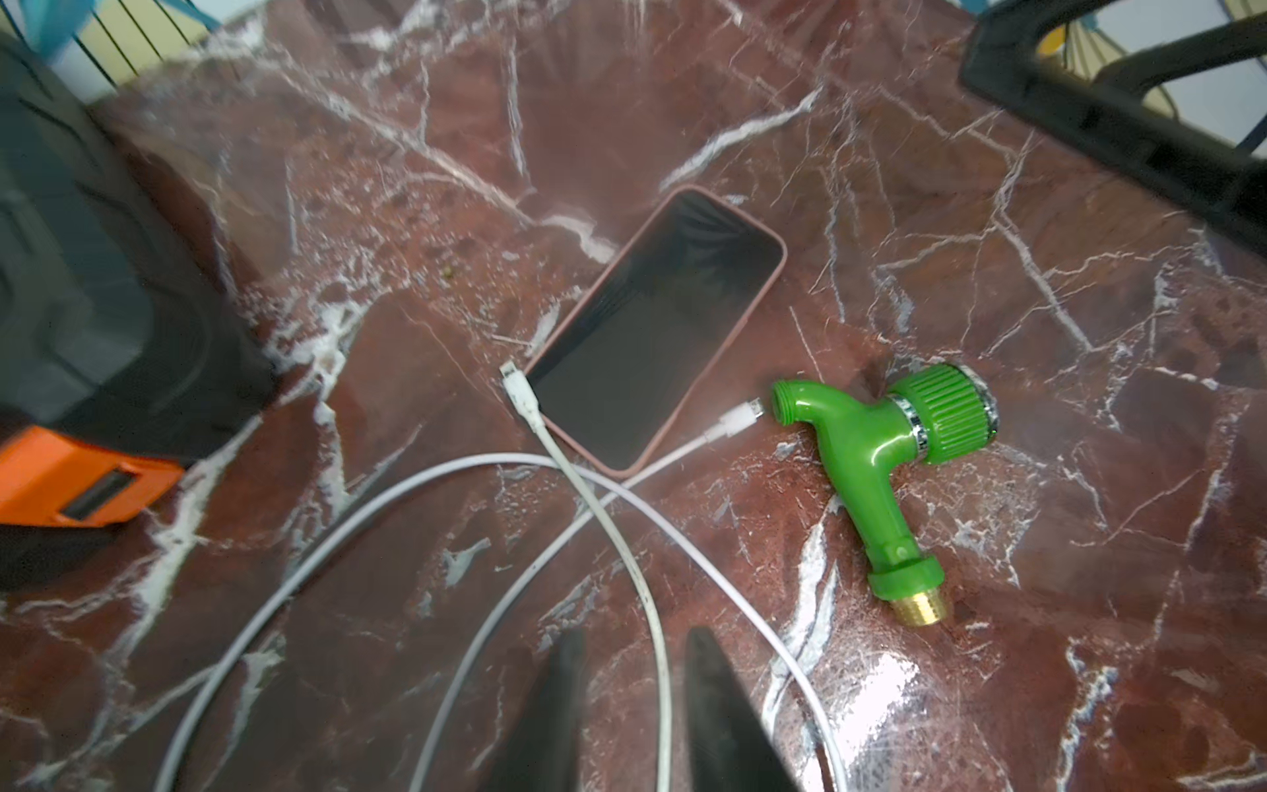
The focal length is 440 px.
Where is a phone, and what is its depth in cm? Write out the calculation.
Location: (622, 361)
Edge pixels: (566, 441), (734, 207)
Size in the image = sqrt((734 - 566)^2 + (441 - 207)^2) = 288 px
Physical size ≈ 15.1 cm
Distance = focal length * physical size / size in the image = 440 * 15.1 / 288 = 23.1 cm
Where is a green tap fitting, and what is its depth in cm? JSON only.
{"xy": [934, 419], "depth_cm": 18.5}
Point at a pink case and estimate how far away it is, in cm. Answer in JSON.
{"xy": [617, 474], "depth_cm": 20.6}
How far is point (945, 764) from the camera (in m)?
0.177
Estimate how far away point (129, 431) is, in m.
0.174
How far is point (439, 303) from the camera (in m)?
0.246
